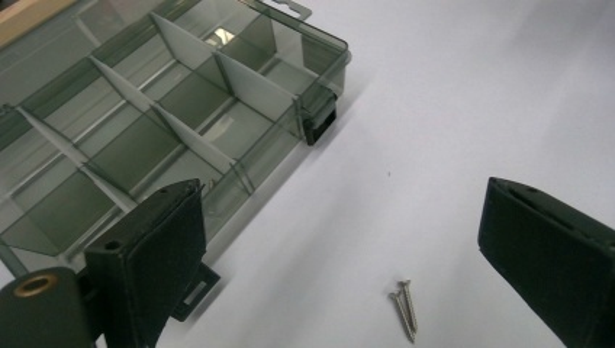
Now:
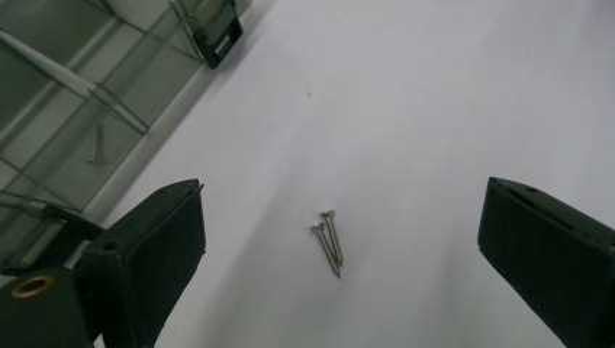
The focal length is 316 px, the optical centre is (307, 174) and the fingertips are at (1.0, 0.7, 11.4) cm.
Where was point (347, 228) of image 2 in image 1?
[421, 298]
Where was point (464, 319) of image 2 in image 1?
out of view
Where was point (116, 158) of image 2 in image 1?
[227, 213]
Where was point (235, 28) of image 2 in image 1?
[333, 115]
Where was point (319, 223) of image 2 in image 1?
[396, 291]
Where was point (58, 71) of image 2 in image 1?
[203, 145]
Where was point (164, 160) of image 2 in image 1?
[263, 218]
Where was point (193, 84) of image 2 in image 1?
[292, 157]
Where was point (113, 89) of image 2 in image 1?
[245, 163]
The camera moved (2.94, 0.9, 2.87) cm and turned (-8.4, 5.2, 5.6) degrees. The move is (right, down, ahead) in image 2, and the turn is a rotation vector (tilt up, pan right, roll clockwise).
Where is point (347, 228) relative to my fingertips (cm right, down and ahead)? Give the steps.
Same point in image 1: (421, 298)
Lens distortion: small
With the camera's turn undone = (421, 298) rotated by (8.4, -5.2, -5.6) degrees = (394, 235)
Shift in x = 394 - 347 = 47 px
Pixels from centre = 394 - 307 = 87 px
Depth = (focal length · move right - pixels from centre · move ahead) / shift = (316 · 2.94 - 87 · 2.87) / 47 = (929.04 - 249.69) / 47 = 679.35 / 47 = 14.5 cm
Right of the camera = (x - centre x) · depth / focal length = (347 - 307) · 14.5 / 316 = 1.8 cm
Down from the camera = (y - centre y) · depth / focal length = (228 - 174) · 14.5 / 316 = 2.5 cm
From the fingertips = (right, down, depth) - fingertips = (1.8, 2.5, 14.5) - (1.0, 0.7, 11.4) = (0.8, 1.8, 3.1) cm
Between the fingers? no
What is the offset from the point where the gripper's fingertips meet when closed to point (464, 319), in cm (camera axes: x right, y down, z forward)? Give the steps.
Same point in image 1: out of view, so can't triangulate
Estimated depth ≈ 13.0 cm
Right of the camera = (x - centre x) · depth / focal length = (464 - 307) · 13.0 / 316 = 6.5 cm
Down from the camera = (y - centre y) · depth / focal length = (319 - 174) · 13.0 / 316 = 6.0 cm
From the fingertips = (right, down, depth) - fingertips = (6.5, 6.0, 13.0) - (1.0, 0.7, 11.4) = (5.5, 5.3, 1.6) cm
Between the fingers? no
